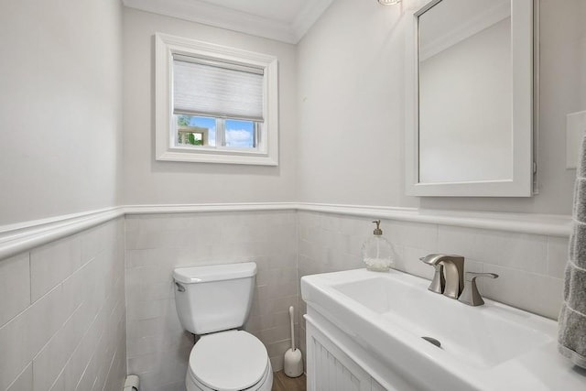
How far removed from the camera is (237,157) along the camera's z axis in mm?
1955

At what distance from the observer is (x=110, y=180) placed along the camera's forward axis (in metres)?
1.39

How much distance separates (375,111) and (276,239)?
1125 millimetres

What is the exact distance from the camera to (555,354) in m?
0.57

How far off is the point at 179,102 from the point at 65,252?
1.33 meters

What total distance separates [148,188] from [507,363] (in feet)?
5.94

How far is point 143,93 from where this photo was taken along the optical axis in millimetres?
1749

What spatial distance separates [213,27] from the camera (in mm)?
1910

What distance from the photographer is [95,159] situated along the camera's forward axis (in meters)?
1.13

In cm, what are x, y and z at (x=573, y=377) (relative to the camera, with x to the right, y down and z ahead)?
(49, 32, 50)

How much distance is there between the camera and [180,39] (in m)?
1.81

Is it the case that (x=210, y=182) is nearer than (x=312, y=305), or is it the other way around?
(x=312, y=305)

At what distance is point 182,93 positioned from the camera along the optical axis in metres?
1.89

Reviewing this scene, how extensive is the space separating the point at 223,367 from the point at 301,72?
1.89 metres

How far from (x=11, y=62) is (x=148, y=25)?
1477 mm

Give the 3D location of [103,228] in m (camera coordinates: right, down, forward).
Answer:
(-0.81, 0.14, 1.23)

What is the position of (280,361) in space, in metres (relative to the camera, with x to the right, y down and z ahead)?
(-0.09, 1.19, 2.05)

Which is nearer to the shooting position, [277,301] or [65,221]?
[65,221]

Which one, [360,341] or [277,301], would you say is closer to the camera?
[360,341]

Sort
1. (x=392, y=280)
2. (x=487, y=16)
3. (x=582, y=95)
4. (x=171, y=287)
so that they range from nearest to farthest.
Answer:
1. (x=582, y=95)
2. (x=487, y=16)
3. (x=392, y=280)
4. (x=171, y=287)

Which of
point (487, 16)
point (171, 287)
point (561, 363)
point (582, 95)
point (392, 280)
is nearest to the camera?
point (561, 363)

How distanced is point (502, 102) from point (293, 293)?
1727 mm

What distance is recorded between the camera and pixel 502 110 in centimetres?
84
